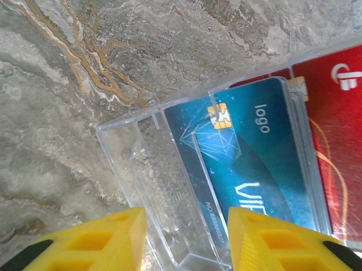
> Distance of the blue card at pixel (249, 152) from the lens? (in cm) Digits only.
9.2
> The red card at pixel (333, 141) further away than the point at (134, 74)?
No
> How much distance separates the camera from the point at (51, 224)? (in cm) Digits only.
9.7
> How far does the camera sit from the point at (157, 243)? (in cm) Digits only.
13.2
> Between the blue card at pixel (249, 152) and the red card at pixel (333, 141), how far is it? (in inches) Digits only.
1.4
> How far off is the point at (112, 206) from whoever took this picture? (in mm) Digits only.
115
